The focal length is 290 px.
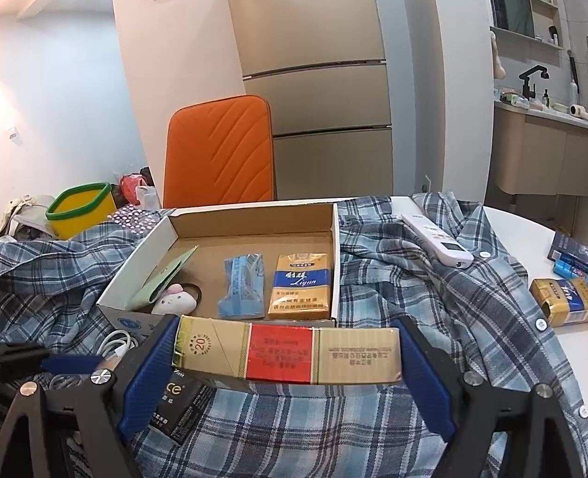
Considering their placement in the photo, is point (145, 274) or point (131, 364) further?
point (145, 274)

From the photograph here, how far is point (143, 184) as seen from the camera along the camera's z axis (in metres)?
2.543

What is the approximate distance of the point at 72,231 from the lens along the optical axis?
39.5 cm

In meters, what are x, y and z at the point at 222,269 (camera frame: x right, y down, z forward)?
(-0.084, 0.036, 0.331)

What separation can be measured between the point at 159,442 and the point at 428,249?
0.298 m

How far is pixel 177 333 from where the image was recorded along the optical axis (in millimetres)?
104

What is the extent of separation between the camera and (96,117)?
7.727ft

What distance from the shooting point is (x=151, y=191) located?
2354 millimetres

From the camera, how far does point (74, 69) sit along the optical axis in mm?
1911

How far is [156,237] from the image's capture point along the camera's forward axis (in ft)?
1.171

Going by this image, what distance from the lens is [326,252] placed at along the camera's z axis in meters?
0.334

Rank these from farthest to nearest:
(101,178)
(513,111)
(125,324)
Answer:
(101,178) > (513,111) > (125,324)

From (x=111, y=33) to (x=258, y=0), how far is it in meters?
2.951

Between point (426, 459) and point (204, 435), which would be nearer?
point (426, 459)

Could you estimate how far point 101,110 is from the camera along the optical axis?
2392 mm

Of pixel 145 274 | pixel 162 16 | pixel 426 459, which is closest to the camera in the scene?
pixel 426 459

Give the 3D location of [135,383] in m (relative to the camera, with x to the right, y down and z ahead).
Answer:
(-0.046, 0.043, 0.067)

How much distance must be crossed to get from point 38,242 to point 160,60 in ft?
5.084

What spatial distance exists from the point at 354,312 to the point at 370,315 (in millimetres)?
16

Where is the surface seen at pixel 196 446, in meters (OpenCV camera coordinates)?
(-0.068, 0.147, 0.155)

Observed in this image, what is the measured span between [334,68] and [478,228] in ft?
2.669

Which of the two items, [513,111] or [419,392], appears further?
[513,111]

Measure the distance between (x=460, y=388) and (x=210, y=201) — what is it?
2.394 feet
